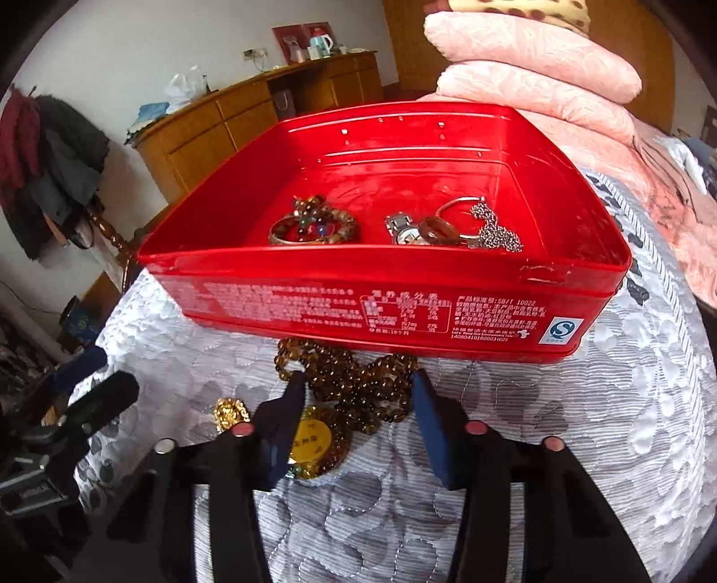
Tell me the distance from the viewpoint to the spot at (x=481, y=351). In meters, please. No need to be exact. 0.11
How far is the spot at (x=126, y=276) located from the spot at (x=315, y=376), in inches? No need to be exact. 62
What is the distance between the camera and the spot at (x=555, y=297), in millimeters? 77
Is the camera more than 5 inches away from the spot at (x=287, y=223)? yes
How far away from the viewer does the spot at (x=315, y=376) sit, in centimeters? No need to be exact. 13
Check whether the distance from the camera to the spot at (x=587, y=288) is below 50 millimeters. no
